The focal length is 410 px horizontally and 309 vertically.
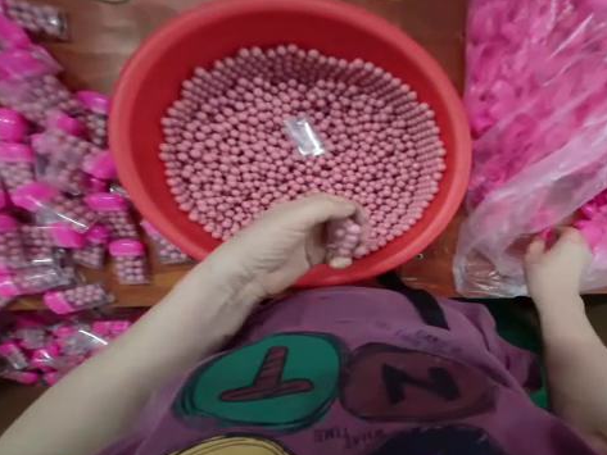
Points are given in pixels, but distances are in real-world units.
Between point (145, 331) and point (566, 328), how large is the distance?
0.374m

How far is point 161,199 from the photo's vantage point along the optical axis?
46.0 centimetres

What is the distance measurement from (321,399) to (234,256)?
0.512 ft

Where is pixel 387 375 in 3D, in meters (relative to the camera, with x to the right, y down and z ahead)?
(0.048, 0.117, 0.222)

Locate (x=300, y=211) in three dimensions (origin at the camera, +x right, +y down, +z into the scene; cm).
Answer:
(0.0, -1.2, 30.7)

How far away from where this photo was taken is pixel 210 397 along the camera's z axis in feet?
0.604

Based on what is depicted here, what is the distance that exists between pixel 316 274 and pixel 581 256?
299mm

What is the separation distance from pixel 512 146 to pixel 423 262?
21.2 cm

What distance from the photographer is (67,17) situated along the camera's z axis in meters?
0.538

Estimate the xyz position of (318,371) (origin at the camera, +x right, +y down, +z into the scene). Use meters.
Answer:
(0.006, 0.099, 0.198)

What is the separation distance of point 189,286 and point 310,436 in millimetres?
172

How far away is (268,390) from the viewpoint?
0.183 m

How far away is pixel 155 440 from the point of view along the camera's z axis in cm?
15.3

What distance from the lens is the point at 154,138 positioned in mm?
475

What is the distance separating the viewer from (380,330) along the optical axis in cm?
25.5

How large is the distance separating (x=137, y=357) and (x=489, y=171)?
1.409 ft

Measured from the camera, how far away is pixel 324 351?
216 mm

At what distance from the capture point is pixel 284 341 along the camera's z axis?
9.14 inches
